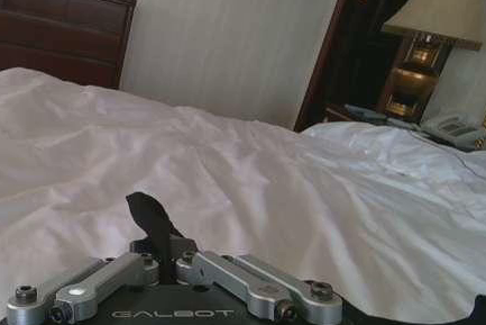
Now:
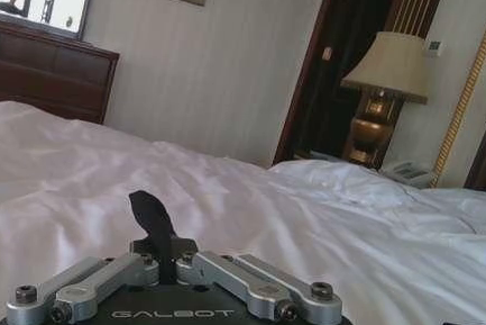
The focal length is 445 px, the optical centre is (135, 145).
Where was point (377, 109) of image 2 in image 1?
[422, 57]
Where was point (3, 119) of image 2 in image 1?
[7, 98]
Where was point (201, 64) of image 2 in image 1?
[225, 7]
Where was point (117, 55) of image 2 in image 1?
[134, 1]
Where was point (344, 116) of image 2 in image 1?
[379, 62]
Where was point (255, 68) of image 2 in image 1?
[283, 9]
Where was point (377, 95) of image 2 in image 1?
[422, 40]
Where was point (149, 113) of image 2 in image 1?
[169, 61]
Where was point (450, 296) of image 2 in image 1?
out of view
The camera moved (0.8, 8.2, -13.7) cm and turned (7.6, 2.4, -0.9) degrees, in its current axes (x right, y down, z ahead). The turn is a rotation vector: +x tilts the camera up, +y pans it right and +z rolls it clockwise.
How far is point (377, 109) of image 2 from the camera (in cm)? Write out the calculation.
Match in image 1: (422, 57)
Lens distortion: small
Corrected for the turn = (422, 57) rotated by (-7.6, -2.4, 0.9) degrees = (393, 123)
Shift in x = 393 - 377 = 16 px
Pixels from centre = 393 - 135 = 258 px
Depth = (focal length * move right - pixels from centre * move ahead) / shift = (445 * 0.8 - 258 * (-13.7)) / 16 = (356 - (-3534.6)) / 16 = 3890.6 / 16 = 243.2 cm
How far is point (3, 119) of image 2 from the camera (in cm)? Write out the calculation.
Match in image 1: (7, 98)
Lens distortion: small
Corrected for the turn = (7, 98) rotated by (-7.6, -2.4, 0.9) degrees = (-12, 155)
Shift in y = 155 - 119 = 36 px
Pixels from centre = 155 - 145 = 10 px
Depth = (focal length * move down - pixels from centre * move ahead) / shift = (445 * 8.2 - 10 * (-13.7)) / 36 = (3649 - (-137)) / 36 = 3786 / 36 = 105.2 cm
